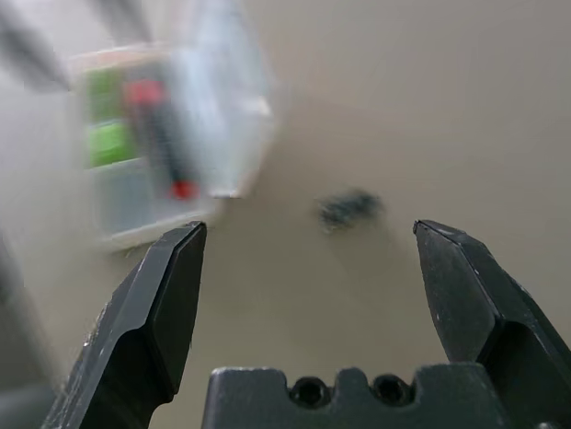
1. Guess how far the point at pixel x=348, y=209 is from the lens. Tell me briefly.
Depth: 25.8 centimeters.
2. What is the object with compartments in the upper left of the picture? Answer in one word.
Box
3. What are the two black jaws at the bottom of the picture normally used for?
Gripping and picking up objects
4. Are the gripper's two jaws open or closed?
Open, spread apart
